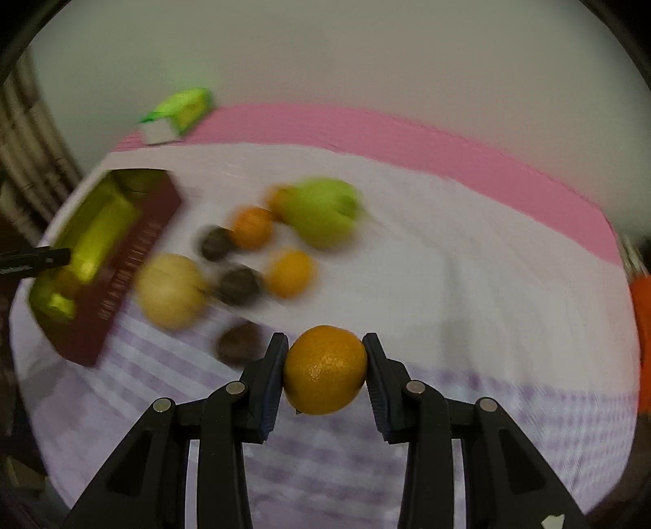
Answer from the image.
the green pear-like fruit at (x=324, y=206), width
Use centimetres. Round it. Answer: About 6 cm.
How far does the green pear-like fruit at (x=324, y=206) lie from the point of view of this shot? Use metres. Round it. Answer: About 0.18 m.
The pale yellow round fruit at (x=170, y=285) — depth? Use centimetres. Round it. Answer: About 17 cm.
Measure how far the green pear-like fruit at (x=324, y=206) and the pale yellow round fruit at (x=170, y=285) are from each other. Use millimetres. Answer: About 133 mm.
